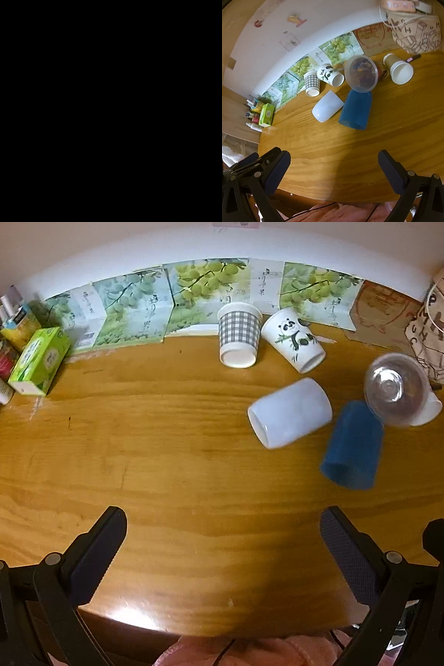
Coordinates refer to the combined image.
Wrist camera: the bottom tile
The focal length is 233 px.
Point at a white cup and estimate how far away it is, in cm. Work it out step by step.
Location: (291, 418)
Opposite edges: (278, 389), (302, 436)
Apparent span = √((302 − 278)² + (436 − 389)²) = 53 px
Physical span ≈ 6.2 cm
Depth = focal length × physical span / apparent span = 233 × 6.2 / 53 = 27.3 cm
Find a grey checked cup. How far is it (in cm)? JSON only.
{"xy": [240, 334], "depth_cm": 29.6}
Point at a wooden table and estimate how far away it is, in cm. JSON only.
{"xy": [183, 453], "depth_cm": 29.6}
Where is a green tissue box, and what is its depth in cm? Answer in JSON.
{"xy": [38, 361], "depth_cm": 30.6}
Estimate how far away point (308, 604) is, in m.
0.220
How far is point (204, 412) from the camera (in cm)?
31.5
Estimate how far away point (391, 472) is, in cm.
27.0
